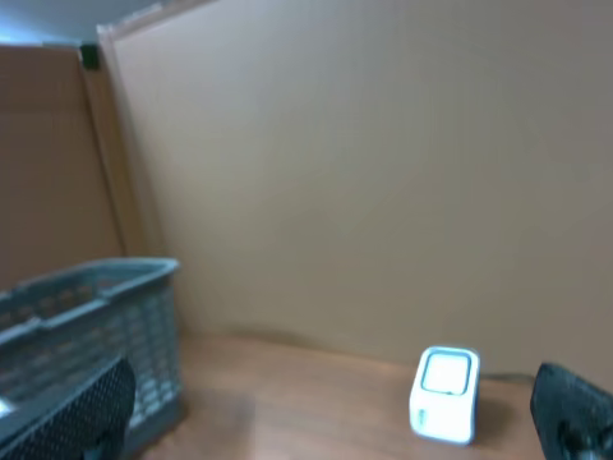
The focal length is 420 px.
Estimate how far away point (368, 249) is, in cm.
78.6
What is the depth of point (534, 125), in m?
0.585
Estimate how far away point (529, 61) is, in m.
0.567
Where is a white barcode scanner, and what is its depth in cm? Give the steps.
Position in the image: (446, 381)
Edge pixels: (412, 392), (477, 397)
Span in the image = sqrt((477 - 412)^2 + (397 - 392)^2) = 65 px
Actual span ≈ 9.2 cm
Distance = focal length * actual span / span in the image = 420 * 9.2 / 65 = 59.4 cm
